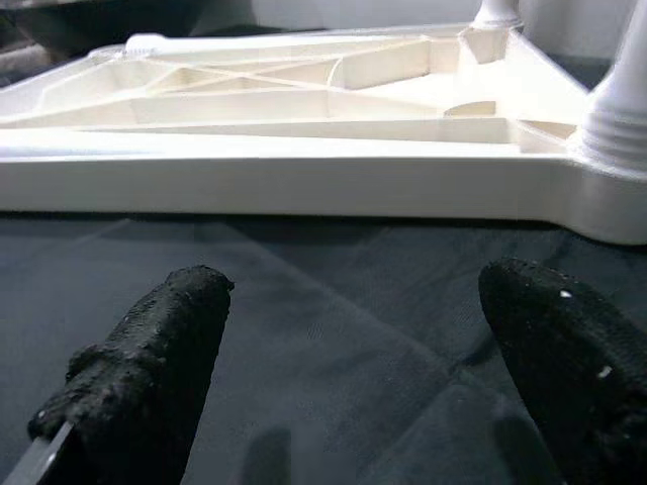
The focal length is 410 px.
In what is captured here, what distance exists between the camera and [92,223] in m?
0.211

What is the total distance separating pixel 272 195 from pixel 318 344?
0.273 feet

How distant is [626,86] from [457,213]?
77 mm

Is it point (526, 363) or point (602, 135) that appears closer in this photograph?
point (526, 363)

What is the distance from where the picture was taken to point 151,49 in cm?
42.9

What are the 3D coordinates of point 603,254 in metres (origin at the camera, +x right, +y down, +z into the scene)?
(0.106, 0.005, 0.156)

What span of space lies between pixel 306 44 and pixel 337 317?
1.047ft

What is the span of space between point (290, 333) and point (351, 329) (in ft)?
0.068

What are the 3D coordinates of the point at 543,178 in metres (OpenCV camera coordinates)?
(0.087, -0.026, 0.165)

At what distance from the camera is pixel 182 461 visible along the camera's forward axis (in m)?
0.071

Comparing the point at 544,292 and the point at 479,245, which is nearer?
the point at 544,292

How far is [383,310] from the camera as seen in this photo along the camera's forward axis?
0.144 metres

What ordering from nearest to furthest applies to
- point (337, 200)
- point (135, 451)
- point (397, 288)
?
point (135, 451)
point (397, 288)
point (337, 200)

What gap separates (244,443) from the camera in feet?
0.374

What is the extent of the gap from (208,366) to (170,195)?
0.454 ft

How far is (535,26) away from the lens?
17.32 inches

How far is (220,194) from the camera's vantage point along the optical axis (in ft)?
0.647

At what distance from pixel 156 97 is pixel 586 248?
0.903 feet

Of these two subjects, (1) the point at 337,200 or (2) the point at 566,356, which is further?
(1) the point at 337,200

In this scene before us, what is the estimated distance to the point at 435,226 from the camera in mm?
181

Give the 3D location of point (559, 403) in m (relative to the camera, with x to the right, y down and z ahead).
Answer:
(0.041, 0.029, 0.072)

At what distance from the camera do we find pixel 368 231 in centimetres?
18.1

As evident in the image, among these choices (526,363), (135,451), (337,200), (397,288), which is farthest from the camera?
(337,200)
